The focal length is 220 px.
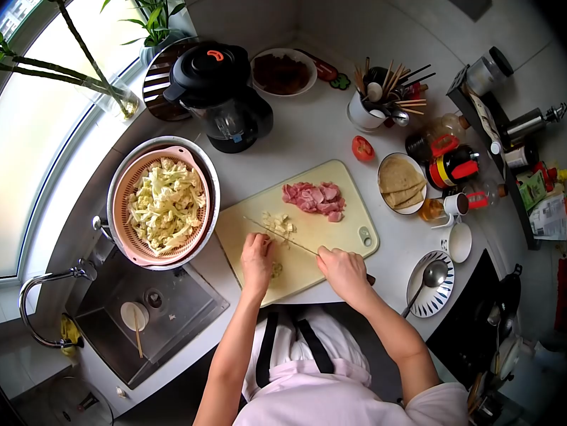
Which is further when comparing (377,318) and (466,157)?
(466,157)

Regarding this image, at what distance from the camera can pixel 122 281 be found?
2.366ft

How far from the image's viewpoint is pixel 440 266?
0.538 metres

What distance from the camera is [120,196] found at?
44.9 centimetres

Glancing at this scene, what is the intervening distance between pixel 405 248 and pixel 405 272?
0.078 m

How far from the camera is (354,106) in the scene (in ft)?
1.752

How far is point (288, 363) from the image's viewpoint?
0.395 metres

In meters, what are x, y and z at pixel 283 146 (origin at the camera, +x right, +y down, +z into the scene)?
(0.002, -0.180, 0.575)

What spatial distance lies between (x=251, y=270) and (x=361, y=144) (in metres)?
0.426

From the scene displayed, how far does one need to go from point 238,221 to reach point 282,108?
0.345 metres

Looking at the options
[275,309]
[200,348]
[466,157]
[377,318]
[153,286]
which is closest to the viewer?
[377,318]

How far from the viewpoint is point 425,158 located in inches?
21.27

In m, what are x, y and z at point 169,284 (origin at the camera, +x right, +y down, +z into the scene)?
(-0.441, 0.282, 0.735)

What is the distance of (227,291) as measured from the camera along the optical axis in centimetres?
56.6

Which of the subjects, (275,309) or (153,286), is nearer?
(275,309)

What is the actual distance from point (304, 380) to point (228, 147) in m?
0.565

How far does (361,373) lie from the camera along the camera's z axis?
0.376 m

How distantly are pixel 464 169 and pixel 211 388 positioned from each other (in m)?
0.797

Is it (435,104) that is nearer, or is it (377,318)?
(377,318)

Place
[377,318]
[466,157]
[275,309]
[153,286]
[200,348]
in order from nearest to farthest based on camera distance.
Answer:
[377,318], [466,157], [200,348], [275,309], [153,286]

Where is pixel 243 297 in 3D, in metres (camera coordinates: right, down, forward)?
(-0.085, 0.183, 0.442)

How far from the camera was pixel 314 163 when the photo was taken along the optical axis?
576mm

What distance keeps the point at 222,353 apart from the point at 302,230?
13.82 inches
